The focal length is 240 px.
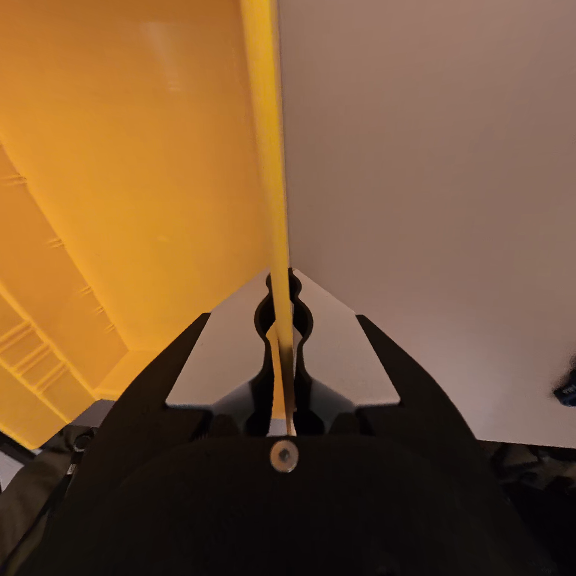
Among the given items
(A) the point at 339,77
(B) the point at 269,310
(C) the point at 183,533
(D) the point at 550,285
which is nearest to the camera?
(C) the point at 183,533

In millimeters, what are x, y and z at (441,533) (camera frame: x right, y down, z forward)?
(26, 41, 40)

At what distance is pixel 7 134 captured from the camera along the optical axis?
149 mm

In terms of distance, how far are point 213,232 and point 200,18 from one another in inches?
4.18

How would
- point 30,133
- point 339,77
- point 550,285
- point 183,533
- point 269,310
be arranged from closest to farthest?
point 183,533, point 269,310, point 339,77, point 30,133, point 550,285

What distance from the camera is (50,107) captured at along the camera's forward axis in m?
0.142

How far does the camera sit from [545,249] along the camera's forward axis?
16.7 cm

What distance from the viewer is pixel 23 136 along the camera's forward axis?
0.495 ft

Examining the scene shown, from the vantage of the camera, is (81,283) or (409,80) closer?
(409,80)

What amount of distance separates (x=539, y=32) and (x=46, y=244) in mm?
314

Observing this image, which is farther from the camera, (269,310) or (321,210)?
(321,210)

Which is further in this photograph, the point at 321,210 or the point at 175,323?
the point at 175,323

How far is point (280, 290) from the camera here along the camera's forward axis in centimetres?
9.4

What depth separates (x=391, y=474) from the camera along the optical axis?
0.047 metres

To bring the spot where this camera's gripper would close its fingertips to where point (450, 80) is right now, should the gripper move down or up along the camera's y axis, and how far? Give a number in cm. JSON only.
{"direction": "up", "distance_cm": 9.0}

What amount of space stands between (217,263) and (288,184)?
3.13 inches

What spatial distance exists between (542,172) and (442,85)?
79mm

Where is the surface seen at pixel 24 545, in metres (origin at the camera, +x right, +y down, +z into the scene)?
(-0.428, 0.417, 0.392)

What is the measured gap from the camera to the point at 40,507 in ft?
1.384

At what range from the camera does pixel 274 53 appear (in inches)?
2.53

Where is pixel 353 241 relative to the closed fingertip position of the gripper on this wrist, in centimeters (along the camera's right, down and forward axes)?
(5.0, -2.0, 2.6)

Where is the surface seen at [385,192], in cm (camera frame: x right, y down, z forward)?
(6.3, -6.2, 15.7)

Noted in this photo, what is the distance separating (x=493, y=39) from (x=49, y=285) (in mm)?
308

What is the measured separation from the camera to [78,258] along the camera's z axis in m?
0.198

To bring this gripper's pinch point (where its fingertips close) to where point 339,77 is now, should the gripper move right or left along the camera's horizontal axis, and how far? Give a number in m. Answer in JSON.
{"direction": "right", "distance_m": 0.028}

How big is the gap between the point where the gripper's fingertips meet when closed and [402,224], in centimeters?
8.7

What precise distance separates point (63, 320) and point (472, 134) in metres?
0.308
